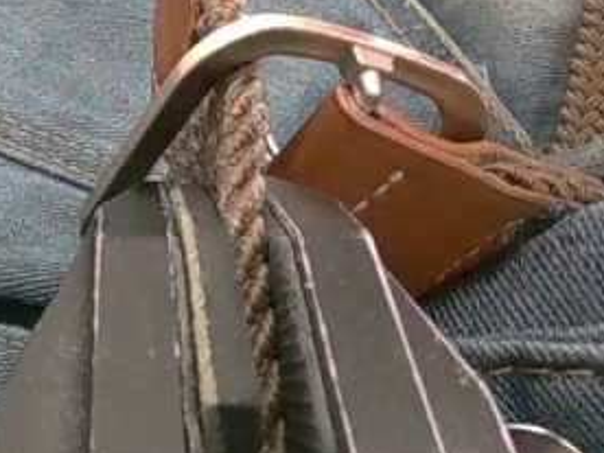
nearer the camera, point (136, 235) or point (526, 49) ... point (136, 235)
lens-to-point (425, 40) distance (centimetres) ... 18
estimated depth of point (495, 219) (centimetres) ... 9
point (14, 274) range from camera (centimetres) ... 11
farther object (point (106, 7) | point (55, 397)) ... point (106, 7)
straight-line distance point (14, 274) to point (526, 49) (centimetres) ... 11
3D dist point (55, 397) to point (106, 7) (centimetres) ... 14
